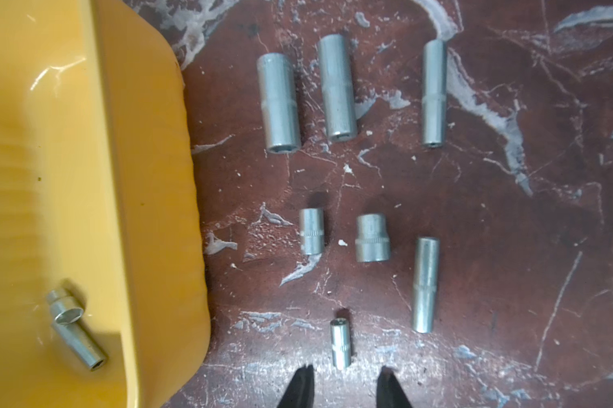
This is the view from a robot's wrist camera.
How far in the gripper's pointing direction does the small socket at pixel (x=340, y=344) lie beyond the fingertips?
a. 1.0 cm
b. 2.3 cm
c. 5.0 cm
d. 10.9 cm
c. 5.0 cm
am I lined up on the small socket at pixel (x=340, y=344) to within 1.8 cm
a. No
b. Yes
a. No
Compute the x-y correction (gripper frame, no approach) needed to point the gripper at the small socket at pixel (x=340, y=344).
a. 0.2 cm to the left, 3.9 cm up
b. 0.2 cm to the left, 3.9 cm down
b. 0.2 cm to the left, 3.9 cm down
